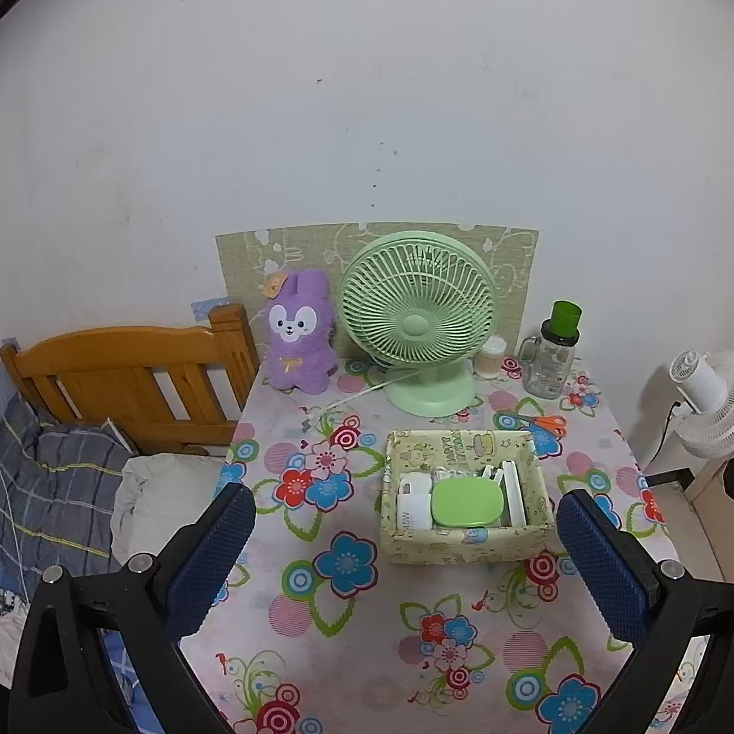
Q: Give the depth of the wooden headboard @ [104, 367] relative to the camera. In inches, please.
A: 26.9 in
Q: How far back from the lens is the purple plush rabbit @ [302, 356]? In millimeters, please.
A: 629 mm
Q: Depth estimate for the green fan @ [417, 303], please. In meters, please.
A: 0.444 m
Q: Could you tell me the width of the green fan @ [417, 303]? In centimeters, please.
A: 21.2 cm
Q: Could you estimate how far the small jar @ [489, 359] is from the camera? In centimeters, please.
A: 68.9 cm
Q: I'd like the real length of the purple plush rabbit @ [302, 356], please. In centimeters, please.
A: 21.7 cm
